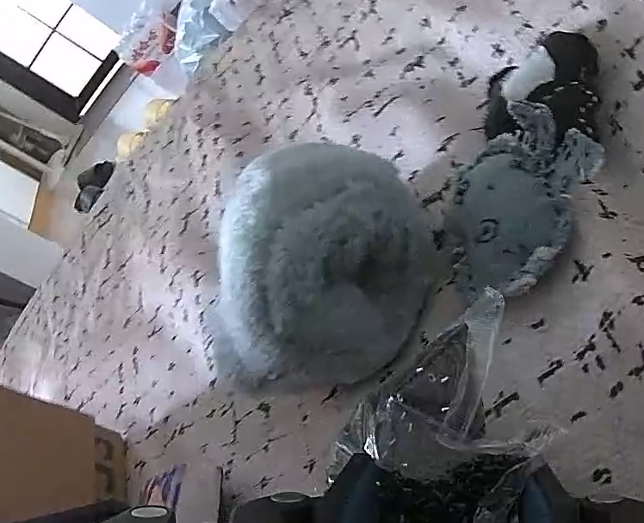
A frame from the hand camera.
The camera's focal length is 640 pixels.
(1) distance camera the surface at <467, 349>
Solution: 14.2 centimetres.
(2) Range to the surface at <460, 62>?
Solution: 27.9 centimetres.
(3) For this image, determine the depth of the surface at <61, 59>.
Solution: 296.1 centimetres.
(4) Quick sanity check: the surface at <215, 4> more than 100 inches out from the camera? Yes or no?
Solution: No.
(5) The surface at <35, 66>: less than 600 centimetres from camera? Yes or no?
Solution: Yes.
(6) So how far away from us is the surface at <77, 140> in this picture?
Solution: 303.2 centimetres.
